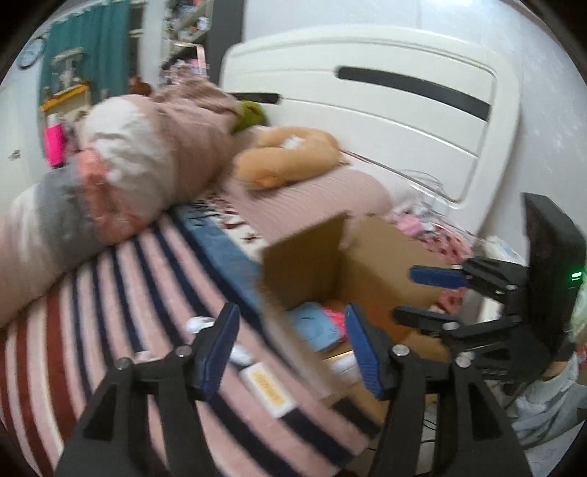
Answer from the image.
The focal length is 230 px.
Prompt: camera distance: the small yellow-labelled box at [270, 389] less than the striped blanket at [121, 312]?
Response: yes

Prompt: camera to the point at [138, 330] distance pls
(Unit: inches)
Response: 12.1 inches from the camera.

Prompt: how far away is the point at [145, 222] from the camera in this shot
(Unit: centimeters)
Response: Roughly 50.6 centimeters from the viewpoint.

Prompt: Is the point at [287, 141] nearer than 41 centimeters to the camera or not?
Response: no

